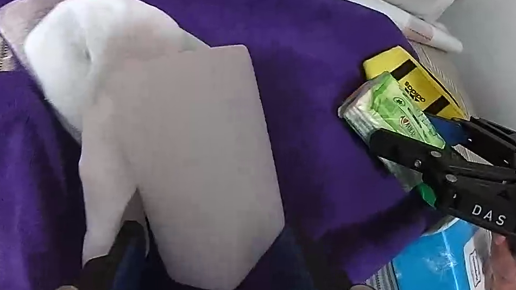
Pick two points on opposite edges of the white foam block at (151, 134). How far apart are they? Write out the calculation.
Actual size ~ 7.3 cm
Edge pixels: (79, 161), (260, 95)
Apparent size = sqrt((260 - 79)**2 + (161 - 95)**2) = 193 px
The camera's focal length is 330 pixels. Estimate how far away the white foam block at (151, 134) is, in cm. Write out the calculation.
Depth = focal length * actual size / apparent size = 330 * 7.3 / 193 = 12.5 cm
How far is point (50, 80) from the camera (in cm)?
12.1
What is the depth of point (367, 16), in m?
0.29
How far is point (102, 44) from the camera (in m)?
0.12
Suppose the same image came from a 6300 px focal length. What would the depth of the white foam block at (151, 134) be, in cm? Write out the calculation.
Depth = focal length * actual size / apparent size = 6300 * 7.3 / 193 = 238.3 cm
